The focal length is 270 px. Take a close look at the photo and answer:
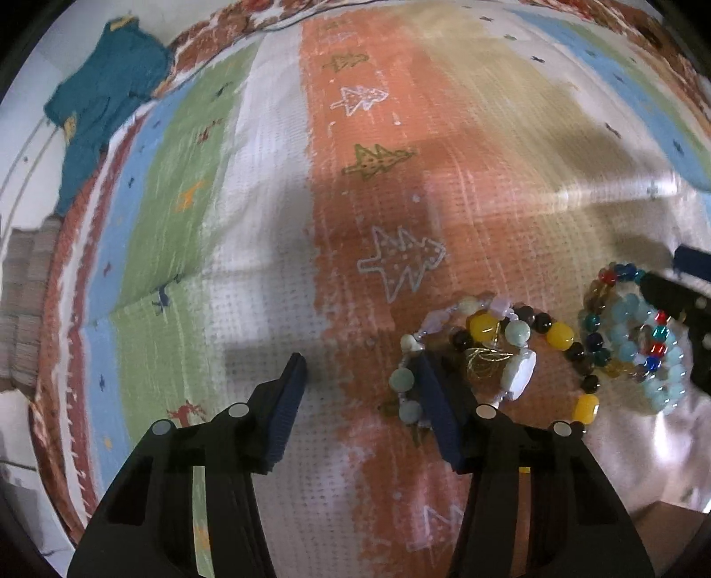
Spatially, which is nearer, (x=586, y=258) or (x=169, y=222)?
(x=586, y=258)

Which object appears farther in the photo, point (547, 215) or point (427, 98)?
point (427, 98)

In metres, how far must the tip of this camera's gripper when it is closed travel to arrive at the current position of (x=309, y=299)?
0.04

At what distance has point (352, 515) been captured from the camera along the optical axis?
0.300ft

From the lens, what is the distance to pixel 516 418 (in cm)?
9.6

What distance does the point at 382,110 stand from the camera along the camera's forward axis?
15.4 centimetres

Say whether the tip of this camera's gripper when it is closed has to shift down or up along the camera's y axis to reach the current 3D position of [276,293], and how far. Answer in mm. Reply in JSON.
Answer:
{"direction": "up", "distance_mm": 35}

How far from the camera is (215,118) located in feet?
0.65

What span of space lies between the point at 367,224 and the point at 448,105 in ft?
0.36

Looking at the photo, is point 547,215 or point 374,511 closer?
point 374,511

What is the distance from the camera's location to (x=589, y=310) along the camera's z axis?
9.8cm

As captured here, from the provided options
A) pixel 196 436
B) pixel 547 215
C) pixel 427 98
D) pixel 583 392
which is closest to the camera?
pixel 196 436

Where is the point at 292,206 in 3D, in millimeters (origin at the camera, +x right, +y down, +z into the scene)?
(-38, -48, 142)

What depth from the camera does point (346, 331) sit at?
119 millimetres

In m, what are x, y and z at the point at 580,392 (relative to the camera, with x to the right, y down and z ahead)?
(0.102, 0.046, 0.090)

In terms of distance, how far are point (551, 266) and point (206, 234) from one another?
0.20m

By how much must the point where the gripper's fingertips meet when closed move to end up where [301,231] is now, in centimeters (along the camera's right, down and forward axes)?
(-3.0, -6.6, 0.4)

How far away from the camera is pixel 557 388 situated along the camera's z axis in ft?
0.31

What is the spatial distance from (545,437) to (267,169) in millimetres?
197

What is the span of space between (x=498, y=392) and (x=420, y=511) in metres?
0.06

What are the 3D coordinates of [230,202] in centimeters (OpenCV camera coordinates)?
(-8.3, -5.8, 15.5)

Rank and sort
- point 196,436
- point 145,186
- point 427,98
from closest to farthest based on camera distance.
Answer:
point 196,436
point 427,98
point 145,186

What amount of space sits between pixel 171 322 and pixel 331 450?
0.396ft

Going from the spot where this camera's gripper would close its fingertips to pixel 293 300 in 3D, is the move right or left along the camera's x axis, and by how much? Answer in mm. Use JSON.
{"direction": "left", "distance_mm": 31}

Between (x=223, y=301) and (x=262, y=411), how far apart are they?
0.08 m

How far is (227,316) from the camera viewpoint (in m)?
0.13

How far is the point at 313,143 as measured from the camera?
0.16m
